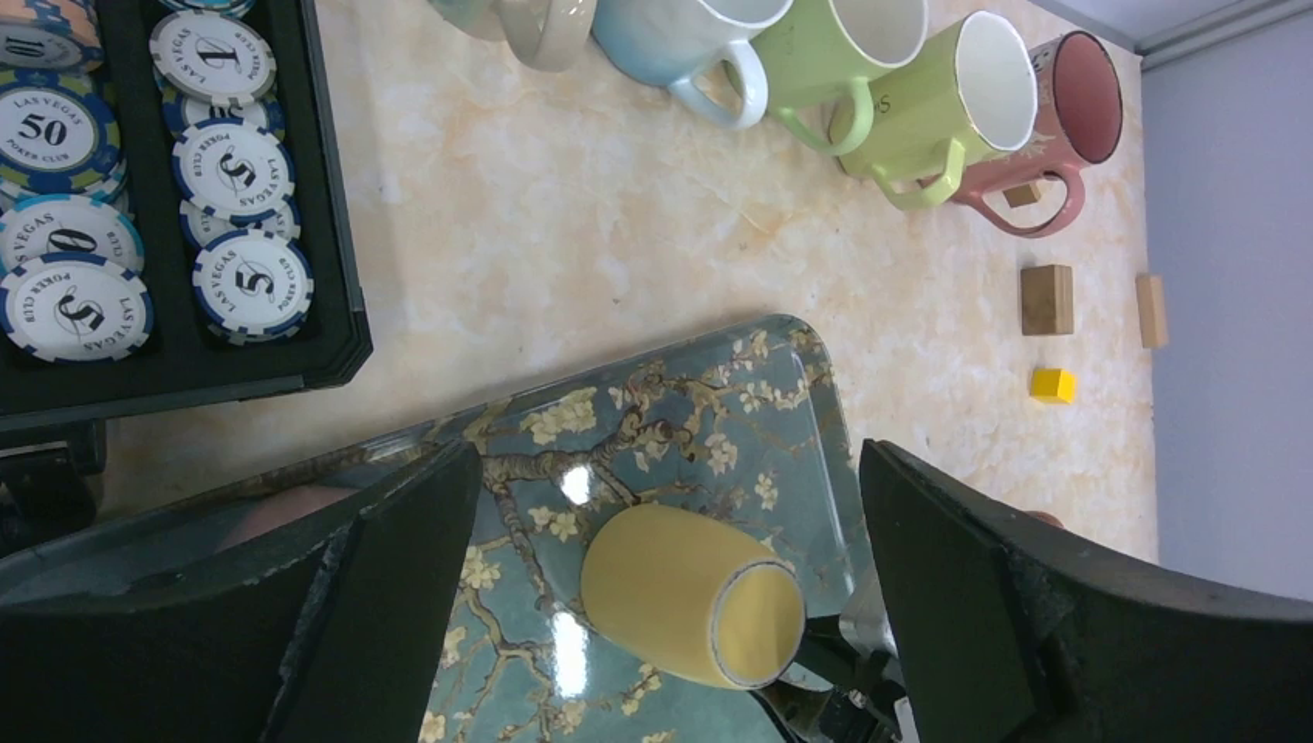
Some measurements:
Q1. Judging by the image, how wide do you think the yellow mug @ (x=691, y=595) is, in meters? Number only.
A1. 0.072

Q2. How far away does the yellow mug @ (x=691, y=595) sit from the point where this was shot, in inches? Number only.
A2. 11.6

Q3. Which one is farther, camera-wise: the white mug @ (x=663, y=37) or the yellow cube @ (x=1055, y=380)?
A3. yellow cube

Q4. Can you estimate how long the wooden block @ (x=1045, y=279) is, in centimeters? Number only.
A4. 5.9

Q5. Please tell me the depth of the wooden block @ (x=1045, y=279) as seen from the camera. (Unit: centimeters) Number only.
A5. 57.9

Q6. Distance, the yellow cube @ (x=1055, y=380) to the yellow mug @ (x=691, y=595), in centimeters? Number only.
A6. 45.0

